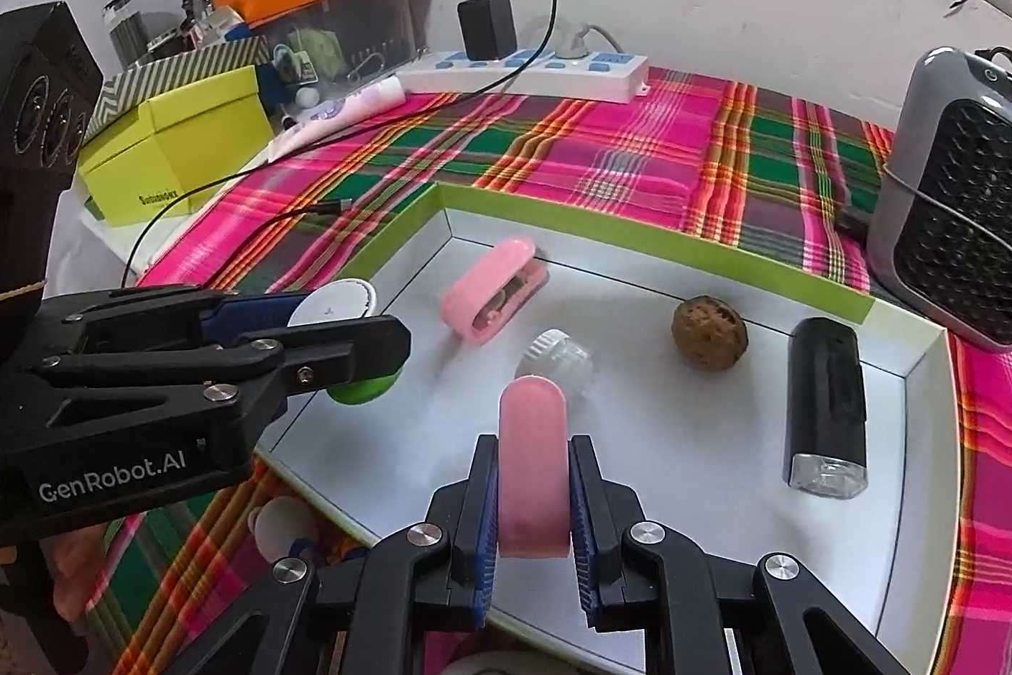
- Swinging the camera left or right would put the brown wrinkled walnut at (710, 332) farther from the centre of view. Which is it?
[a] left
[b] right
- a
- In a per-half count of items, which half's total, left or right, does the brown wrinkled walnut at (710, 332) add to?
[a] left
[b] right
- b
